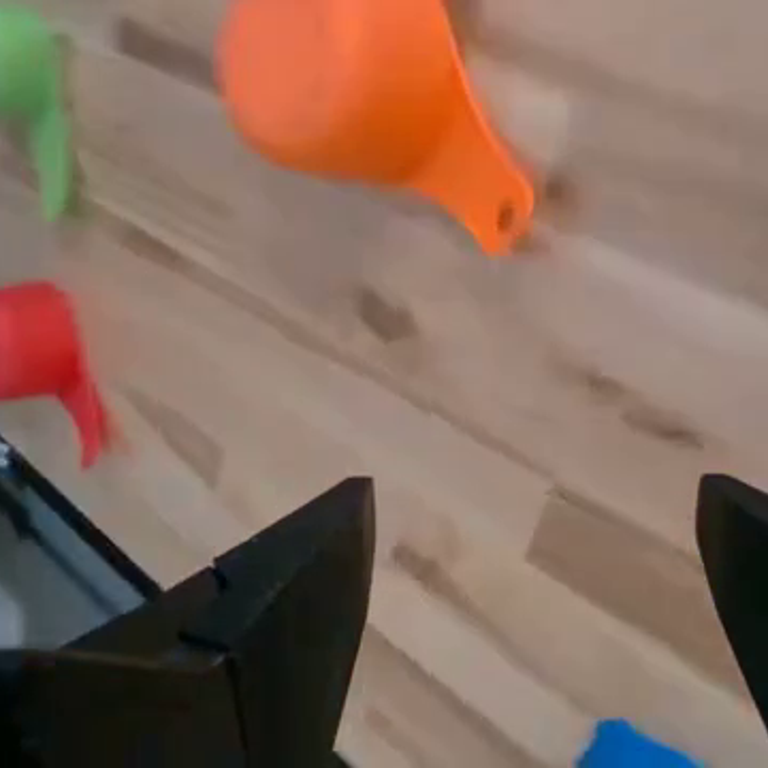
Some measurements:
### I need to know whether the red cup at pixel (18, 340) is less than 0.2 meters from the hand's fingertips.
nope

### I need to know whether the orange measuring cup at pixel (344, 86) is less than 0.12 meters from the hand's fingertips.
nope

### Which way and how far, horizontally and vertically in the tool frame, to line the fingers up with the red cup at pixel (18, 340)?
0.304 meters left, 0.070 meters down

